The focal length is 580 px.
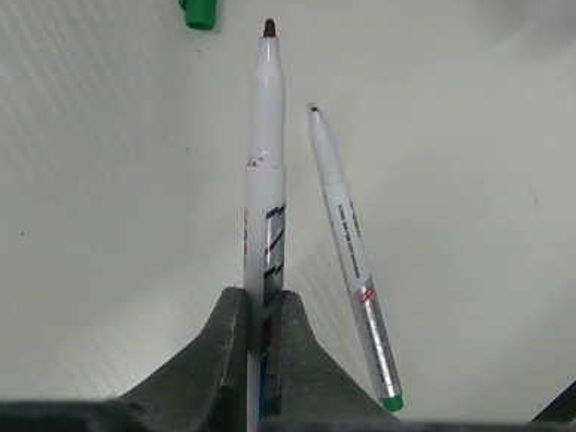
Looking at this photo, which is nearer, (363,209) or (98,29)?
(98,29)

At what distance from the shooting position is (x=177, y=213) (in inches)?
8.43

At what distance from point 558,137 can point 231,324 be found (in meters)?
0.230

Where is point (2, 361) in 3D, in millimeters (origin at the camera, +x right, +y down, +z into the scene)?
(-95, 48, 192)

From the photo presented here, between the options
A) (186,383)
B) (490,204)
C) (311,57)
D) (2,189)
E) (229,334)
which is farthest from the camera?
(490,204)

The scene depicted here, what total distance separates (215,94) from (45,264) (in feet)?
0.280

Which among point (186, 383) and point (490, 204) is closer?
point (186, 383)

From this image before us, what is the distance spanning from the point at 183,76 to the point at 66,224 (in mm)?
67

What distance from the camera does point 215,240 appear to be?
219 mm

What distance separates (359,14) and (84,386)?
0.179m

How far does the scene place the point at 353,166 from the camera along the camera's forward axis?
241 mm

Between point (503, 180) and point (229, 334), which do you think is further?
point (503, 180)

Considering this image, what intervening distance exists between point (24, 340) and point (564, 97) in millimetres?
262

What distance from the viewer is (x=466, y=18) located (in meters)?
0.262

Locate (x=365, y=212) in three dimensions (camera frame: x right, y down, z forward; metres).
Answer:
(0.032, -0.001, 0.244)

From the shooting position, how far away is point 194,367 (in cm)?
9.4

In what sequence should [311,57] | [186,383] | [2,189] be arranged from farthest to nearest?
[311,57] > [2,189] > [186,383]

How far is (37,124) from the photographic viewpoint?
196mm

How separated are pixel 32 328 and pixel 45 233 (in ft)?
0.107

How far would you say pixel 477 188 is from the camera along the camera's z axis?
0.266 m

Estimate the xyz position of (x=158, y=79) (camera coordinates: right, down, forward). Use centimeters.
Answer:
(-4.6, -4.9, 21.1)

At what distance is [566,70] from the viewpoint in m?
0.286

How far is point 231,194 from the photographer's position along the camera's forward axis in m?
0.222
